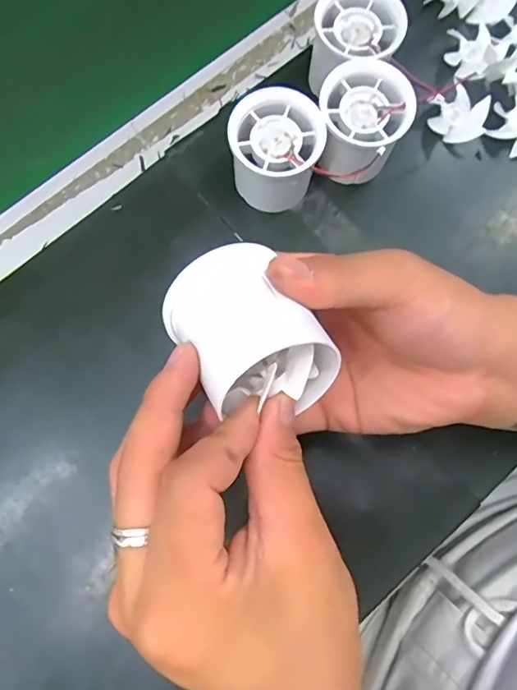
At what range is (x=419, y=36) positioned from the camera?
0.373 meters

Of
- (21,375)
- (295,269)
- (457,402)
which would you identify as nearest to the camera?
(295,269)

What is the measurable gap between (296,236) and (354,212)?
1.79 inches

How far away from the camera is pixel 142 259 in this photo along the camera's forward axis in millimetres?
332

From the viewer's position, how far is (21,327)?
1.045 feet

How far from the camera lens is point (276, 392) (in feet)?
0.616

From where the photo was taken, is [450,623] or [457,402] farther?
[450,623]

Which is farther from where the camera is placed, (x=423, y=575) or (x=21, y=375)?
(x=423, y=575)

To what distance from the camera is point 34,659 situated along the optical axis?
0.280m

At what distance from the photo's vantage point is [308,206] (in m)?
0.336

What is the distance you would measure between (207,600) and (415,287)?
0.137 metres

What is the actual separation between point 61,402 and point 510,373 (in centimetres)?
25.3

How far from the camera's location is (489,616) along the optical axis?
0.332m

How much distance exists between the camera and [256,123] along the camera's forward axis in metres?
0.301

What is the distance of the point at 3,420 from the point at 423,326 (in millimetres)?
252

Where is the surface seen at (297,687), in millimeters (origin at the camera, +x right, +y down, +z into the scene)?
(13, 112, 164)

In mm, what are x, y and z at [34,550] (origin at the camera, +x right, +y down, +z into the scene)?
(-131, 120, 293)

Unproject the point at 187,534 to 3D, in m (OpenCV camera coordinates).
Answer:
(-0.021, 0.057, 0.150)

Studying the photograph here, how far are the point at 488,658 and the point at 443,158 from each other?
330 mm

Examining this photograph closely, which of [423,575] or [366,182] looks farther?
[423,575]

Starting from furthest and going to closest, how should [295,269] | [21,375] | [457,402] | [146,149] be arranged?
[146,149] → [21,375] → [457,402] → [295,269]

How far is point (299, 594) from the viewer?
6.42 inches

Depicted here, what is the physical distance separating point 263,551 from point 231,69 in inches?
12.92
